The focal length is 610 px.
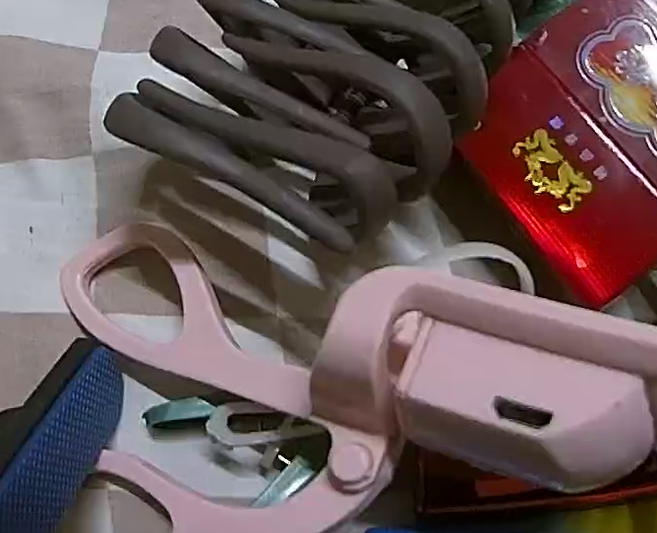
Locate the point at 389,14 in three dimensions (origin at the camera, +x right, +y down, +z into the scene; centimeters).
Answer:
(1.1, -4.5, 10.1)

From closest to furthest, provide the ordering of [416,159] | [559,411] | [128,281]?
[559,411] → [416,159] → [128,281]

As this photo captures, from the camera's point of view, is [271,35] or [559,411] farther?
[271,35]

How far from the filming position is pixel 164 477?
103 mm

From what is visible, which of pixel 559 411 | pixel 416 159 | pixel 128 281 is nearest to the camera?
pixel 559 411

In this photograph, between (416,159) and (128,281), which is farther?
(128,281)

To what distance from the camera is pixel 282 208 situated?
0.324 feet

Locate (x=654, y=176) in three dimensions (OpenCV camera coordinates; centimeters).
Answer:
(6.3, -1.6, 10.5)

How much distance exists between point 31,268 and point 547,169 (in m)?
0.11

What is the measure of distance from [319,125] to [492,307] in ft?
0.14

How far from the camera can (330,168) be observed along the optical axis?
3.72 inches

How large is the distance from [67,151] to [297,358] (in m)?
0.07

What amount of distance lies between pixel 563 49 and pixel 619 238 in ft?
0.14

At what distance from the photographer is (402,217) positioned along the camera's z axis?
0.13 m

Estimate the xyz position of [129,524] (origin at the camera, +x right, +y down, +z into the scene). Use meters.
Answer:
(-0.039, 0.051, 0.106)

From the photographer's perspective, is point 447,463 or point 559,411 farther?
point 447,463

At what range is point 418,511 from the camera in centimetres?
10.6

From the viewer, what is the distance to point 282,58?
0.338ft

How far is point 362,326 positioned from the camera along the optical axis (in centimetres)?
8.4

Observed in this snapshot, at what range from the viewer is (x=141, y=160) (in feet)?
0.44

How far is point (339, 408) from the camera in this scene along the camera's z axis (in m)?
0.09

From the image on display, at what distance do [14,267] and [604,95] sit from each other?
0.13 metres
